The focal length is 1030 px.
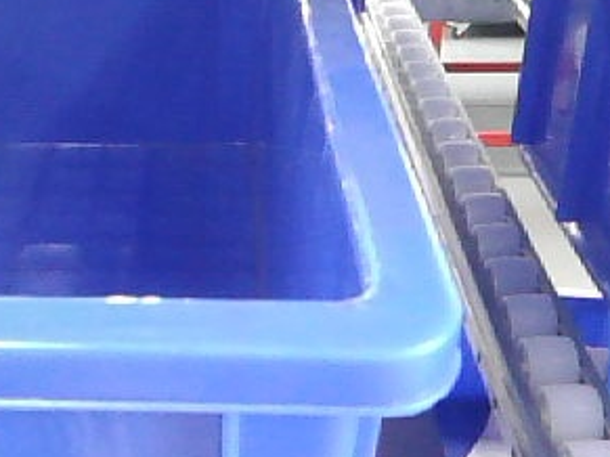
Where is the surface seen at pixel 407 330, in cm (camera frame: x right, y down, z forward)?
(1.9, 1.9, 19.2)

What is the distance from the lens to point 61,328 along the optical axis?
0.615ft

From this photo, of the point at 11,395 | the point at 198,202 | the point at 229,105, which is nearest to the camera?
the point at 11,395

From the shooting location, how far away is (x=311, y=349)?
188 millimetres

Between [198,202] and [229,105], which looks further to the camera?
[229,105]

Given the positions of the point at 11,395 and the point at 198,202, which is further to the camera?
the point at 198,202

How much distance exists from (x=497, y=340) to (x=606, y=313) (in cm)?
5.6

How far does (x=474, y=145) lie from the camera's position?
0.70m

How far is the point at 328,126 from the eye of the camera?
0.28 metres

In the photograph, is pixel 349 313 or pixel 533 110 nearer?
pixel 349 313

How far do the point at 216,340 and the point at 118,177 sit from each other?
1.454ft

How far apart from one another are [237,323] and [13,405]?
4.5cm

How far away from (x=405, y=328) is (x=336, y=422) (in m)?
0.03

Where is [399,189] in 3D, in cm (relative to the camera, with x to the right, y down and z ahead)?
(2.1, -0.9, 24.4)

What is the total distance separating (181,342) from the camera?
187 mm

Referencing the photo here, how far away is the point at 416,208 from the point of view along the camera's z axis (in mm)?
236

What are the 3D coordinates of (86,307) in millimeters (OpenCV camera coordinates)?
(-41, 15, 193)

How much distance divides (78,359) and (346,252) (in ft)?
0.24

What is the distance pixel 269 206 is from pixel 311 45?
0.739 ft

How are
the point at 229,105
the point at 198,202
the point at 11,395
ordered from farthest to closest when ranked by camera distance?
the point at 229,105
the point at 198,202
the point at 11,395

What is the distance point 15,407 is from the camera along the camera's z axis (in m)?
0.19

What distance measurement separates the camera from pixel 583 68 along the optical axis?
0.56m

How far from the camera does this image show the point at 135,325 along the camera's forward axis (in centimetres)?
18.9
